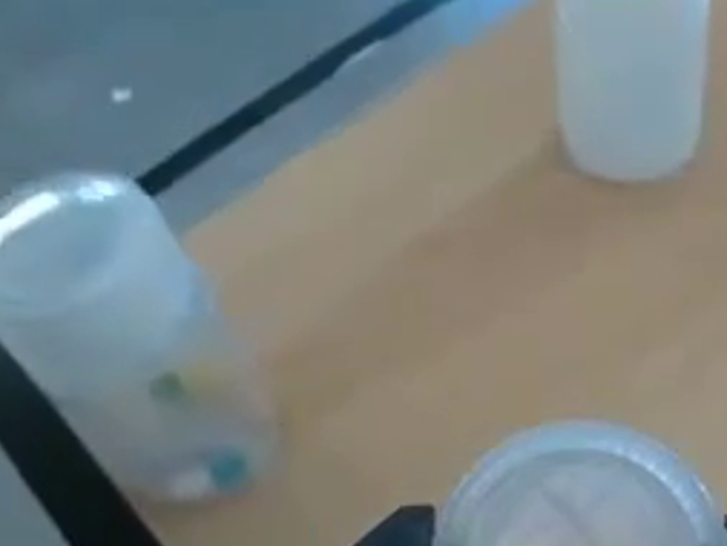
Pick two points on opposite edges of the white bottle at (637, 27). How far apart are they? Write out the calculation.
Real span ≈ 3.1 cm
Edges: (556, 27), (705, 27)
Apparent span = 705 - 556 = 149 px
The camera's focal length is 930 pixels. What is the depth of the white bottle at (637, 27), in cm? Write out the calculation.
Distance = focal length × real span / apparent span = 930 × 3.1 / 149 = 19.3 cm
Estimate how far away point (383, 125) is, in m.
0.240
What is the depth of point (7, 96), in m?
1.878
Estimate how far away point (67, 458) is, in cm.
15.3
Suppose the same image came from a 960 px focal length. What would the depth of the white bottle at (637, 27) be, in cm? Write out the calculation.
Distance = focal length × real span / apparent span = 960 × 3.1 / 149 = 20.0 cm
